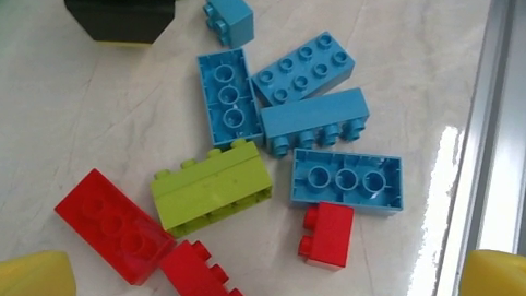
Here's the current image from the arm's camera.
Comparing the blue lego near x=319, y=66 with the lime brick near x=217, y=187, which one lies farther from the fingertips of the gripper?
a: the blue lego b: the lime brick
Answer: a
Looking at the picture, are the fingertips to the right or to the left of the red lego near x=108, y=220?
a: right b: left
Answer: a
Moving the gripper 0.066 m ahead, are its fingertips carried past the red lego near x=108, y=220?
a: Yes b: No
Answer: b
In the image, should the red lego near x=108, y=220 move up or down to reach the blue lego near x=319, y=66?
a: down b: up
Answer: b
